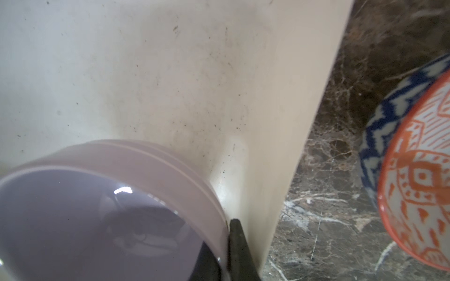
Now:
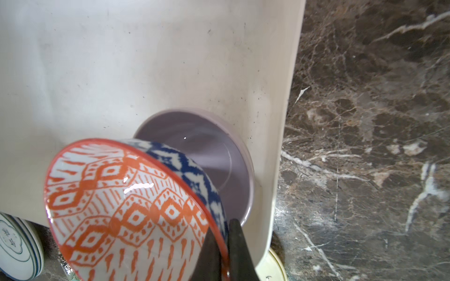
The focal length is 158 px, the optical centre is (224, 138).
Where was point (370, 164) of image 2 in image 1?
[355, 210]
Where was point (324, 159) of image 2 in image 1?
[309, 201]
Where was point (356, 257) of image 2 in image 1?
out of view
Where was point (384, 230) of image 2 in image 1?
[356, 268]
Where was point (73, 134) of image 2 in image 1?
out of view
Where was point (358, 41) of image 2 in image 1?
[367, 76]
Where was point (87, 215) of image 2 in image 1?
out of view
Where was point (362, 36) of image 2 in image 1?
[373, 71]
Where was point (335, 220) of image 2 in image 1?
[311, 259]
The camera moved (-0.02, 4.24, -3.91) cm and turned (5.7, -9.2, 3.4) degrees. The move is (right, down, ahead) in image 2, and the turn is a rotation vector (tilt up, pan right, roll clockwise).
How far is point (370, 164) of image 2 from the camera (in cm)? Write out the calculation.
Same point in image 1: (355, 210)
Lens distortion: small, but non-square pixels can throw off triangulation
Depth by eye: about 15.6 cm
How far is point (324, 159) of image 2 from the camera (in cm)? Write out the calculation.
Same point in image 1: (309, 201)
Lens distortion: small
Without the rotation = (309, 201) rotated by (-5.7, 9.2, -3.4) degrees = (355, 222)
Disparity in y = 222 - 159 = 63 px
Pixels from centre = 222 - 138 = 84 px
Depth = (focal length * move down - pixels from centre * move ahead) / disparity = (158 * 4.24 - 84 * (-3.91)) / 63 = (669.92 - (-328.44)) / 63 = 998.36 / 63 = 15.8 cm
